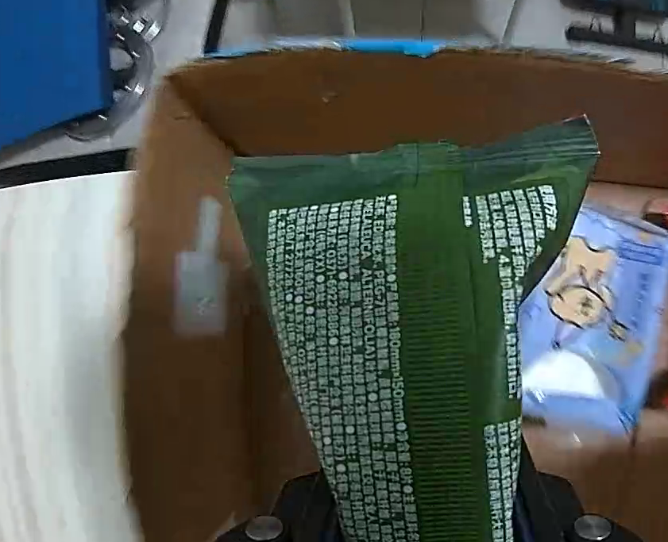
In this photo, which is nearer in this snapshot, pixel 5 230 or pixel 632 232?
pixel 632 232

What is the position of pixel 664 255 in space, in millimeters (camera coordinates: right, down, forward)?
(138, -9, 174)

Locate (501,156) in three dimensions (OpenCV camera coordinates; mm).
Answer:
(30, -21, 84)

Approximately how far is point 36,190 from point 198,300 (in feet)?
0.522

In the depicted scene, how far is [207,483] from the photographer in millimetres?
172

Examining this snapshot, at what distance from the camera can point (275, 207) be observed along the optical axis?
0.284ft

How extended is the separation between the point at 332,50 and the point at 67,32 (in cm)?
55.6

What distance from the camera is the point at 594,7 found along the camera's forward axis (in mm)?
879

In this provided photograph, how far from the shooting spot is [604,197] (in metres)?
0.203

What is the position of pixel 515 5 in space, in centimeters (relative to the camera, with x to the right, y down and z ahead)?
(31.6, -50.8, 78.1)

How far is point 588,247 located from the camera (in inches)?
7.10

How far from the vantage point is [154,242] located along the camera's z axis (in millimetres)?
148

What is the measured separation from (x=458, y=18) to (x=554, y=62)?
983mm

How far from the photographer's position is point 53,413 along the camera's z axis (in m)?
0.241

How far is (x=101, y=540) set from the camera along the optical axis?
9.24 inches

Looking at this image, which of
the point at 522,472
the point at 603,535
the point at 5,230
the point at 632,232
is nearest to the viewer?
the point at 603,535

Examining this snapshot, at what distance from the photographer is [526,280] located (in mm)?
75

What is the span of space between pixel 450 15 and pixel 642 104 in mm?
972

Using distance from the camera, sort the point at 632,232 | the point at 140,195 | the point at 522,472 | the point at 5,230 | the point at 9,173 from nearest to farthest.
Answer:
the point at 522,472 < the point at 140,195 < the point at 632,232 < the point at 5,230 < the point at 9,173

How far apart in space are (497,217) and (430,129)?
10.3 cm

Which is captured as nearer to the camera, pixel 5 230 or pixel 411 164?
pixel 411 164

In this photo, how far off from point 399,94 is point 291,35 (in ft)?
3.138

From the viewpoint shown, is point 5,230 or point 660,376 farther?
point 5,230
